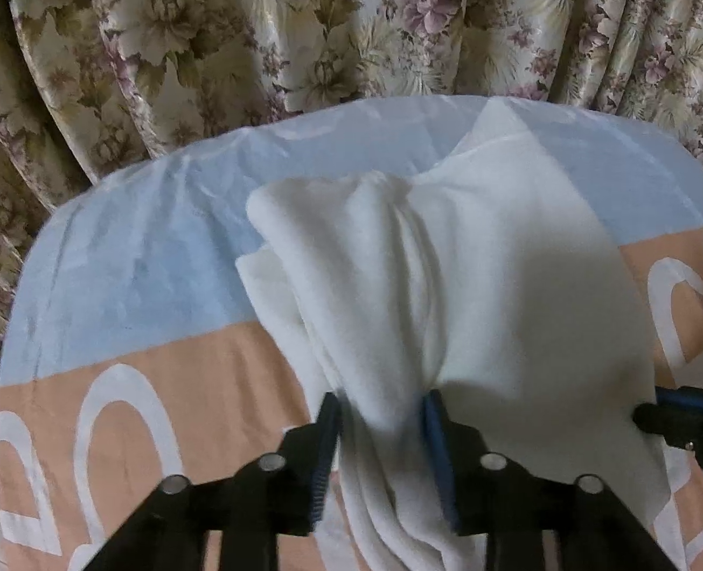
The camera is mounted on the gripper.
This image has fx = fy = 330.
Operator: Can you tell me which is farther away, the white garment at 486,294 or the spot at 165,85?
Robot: The spot at 165,85.
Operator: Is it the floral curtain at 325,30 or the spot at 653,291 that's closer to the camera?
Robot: The spot at 653,291.
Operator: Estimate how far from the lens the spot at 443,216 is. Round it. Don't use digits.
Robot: Sixteen centimetres.
